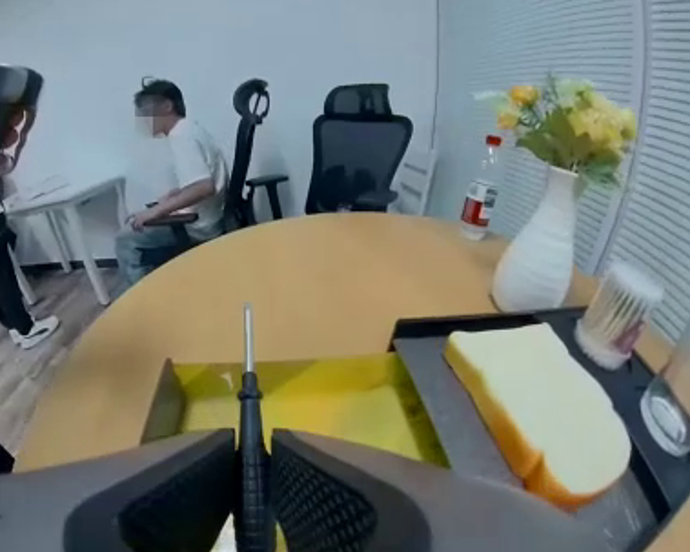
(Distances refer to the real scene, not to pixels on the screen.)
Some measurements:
What distance separates point (368, 179) from point (73, 226)? -> 1.6 m
How far away does point (421, 82) sit from the point where this was shot? -> 1.5 m
Point (359, 115) and point (421, 82): distance? -> 0.6 m
I'm trying to tell which is farther from the camera, point (73, 226) or point (354, 540). -> Point (73, 226)
